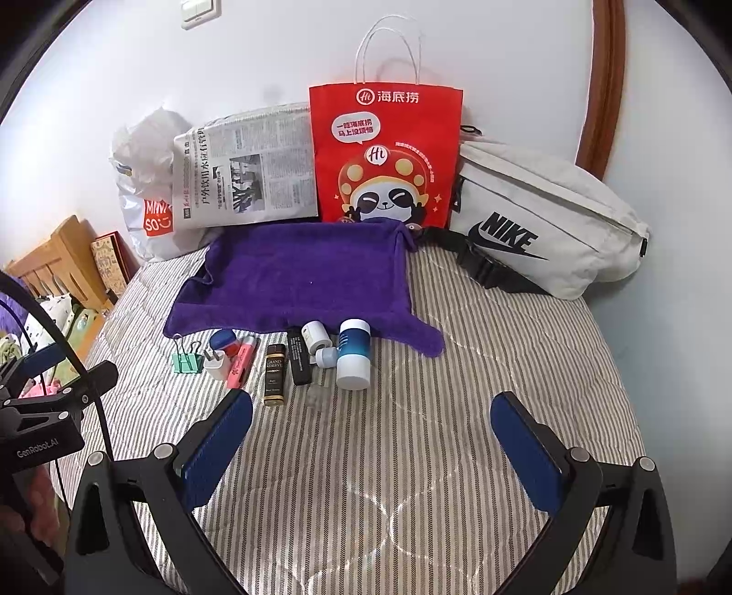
(1) Find the distance between point (251, 447) and the camera. Roughly is fine.
Solution: 0.25 metres
(2) Does point (378, 305) sit beyond the 0.57 metres mark from the camera? Yes or no?
Solution: no
(3) What is the true 3D distance from point (498, 257) to point (491, 219)? Roughly is fine.
Solution: 0.06 metres
(4) What depth would a depth sensor at the camera report for point (400, 90)? Roughly is fine.
Solution: 0.32 metres
